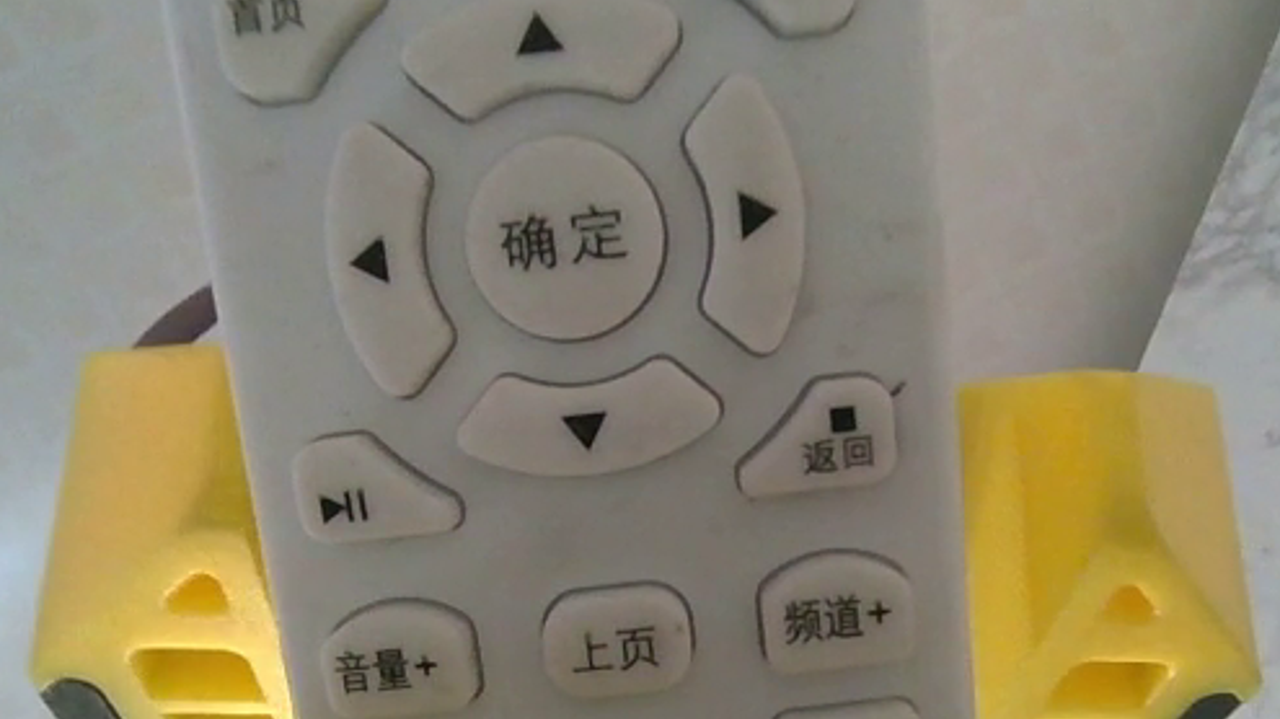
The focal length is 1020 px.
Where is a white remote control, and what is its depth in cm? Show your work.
Position in the image: (562, 153)
Edge pixels: (260, 521), (959, 463)
Apparent size = sqrt((959 - 260)^2 + (521 - 463)^2) = 701 px
Actual size ≈ 4.9 cm
Distance from the camera = focal length * actual size / apparent size = 1020 * 4.9 / 701 = 7.1 cm
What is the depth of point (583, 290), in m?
0.068
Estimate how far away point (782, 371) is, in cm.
6.9
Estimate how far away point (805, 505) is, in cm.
7.0
